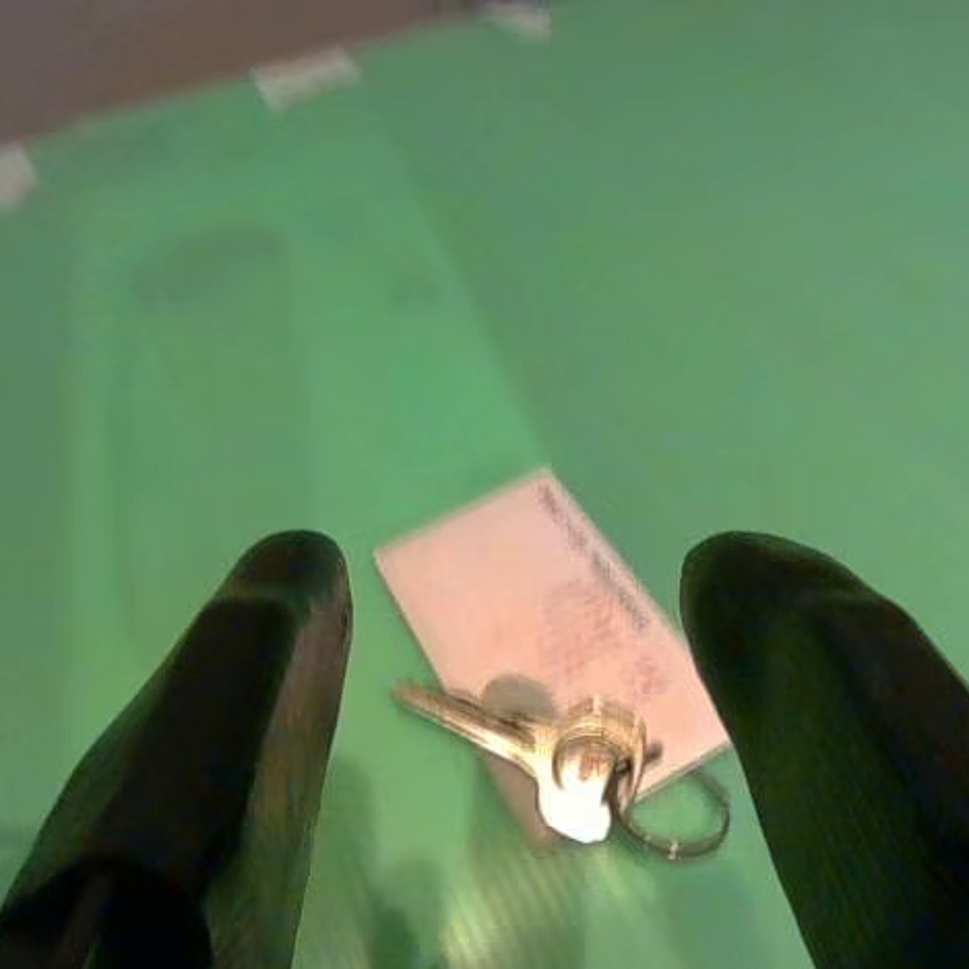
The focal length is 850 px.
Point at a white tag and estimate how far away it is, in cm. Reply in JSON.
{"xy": [294, 81], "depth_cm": 38.4}
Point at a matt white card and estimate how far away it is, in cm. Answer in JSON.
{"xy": [509, 587], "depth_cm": 21.4}
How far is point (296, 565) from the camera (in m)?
0.09
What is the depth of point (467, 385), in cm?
26.2
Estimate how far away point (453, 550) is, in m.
0.22
